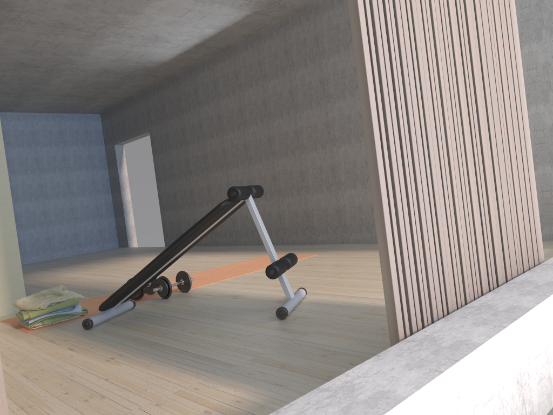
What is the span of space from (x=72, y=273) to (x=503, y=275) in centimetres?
570

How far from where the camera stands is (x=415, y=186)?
4.56 ft

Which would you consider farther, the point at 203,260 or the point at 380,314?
the point at 203,260

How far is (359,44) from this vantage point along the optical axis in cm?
126

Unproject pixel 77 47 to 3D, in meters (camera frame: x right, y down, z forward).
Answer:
(-2.43, -1.96, 5.85)

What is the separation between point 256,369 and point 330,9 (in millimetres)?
4476

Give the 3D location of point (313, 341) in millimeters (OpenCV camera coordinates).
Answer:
(166, 600, 2150)

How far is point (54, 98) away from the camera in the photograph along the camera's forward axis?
8.13 metres

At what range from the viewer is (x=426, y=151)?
1.42 m

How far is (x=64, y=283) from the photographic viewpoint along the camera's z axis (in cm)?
528

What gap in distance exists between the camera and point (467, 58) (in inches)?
65.2

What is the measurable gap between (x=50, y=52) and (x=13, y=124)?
3462mm

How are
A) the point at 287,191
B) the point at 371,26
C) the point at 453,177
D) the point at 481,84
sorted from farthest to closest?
1. the point at 287,191
2. the point at 481,84
3. the point at 453,177
4. the point at 371,26

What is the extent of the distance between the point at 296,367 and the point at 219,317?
1.04 meters

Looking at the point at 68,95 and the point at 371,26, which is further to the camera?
the point at 68,95

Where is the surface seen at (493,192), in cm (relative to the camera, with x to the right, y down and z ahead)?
(78, -6, 173)

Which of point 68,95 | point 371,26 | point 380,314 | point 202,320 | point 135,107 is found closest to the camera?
point 371,26

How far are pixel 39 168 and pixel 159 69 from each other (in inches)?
136

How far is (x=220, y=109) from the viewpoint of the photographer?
22.8 feet

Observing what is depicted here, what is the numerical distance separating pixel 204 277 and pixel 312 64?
2.81 m

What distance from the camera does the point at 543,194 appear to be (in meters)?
3.94

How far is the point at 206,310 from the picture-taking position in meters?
3.03
